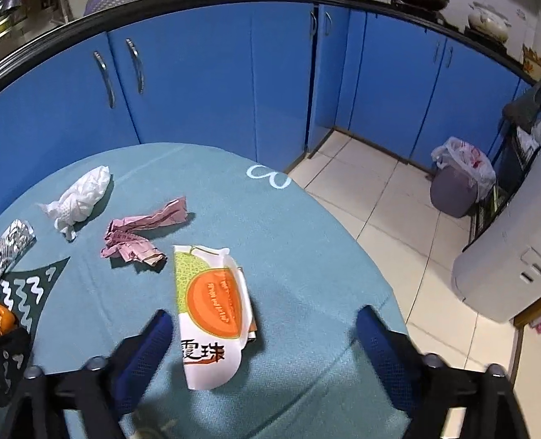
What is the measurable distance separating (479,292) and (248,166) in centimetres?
92.5

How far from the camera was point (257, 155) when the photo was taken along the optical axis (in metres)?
0.861

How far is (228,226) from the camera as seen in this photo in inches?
7.32

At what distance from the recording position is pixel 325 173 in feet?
3.781

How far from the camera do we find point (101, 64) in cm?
29.4

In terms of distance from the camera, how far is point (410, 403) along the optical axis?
2.23 inches

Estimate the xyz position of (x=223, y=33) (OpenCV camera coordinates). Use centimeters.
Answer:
(-10.4, -43.5, 46.8)

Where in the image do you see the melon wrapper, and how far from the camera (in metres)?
(212,311), 0.110 metres

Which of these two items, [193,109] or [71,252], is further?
[193,109]

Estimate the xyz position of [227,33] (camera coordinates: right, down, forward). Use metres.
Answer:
(-0.096, -0.443, 0.478)

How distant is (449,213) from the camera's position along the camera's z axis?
3.273 feet

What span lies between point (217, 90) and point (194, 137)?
0.130 meters

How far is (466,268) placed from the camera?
72.4cm

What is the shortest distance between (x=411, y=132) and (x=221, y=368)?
52.89 inches

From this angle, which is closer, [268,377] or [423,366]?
[423,366]

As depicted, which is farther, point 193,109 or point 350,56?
point 350,56

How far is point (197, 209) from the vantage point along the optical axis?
199mm

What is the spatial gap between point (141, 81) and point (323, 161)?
972mm
